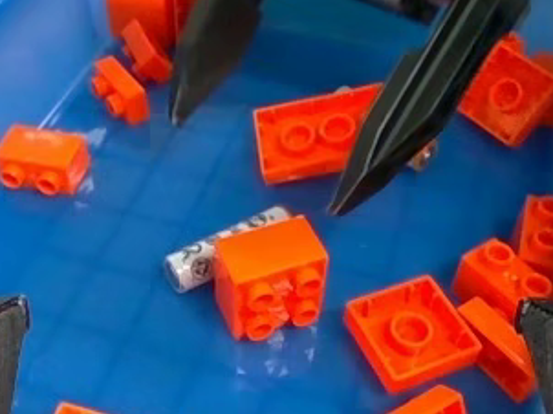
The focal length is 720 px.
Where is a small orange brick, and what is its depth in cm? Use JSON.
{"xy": [270, 277], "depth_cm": 20.5}
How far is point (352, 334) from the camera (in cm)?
22.3
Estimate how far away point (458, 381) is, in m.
0.210
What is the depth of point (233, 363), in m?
0.217
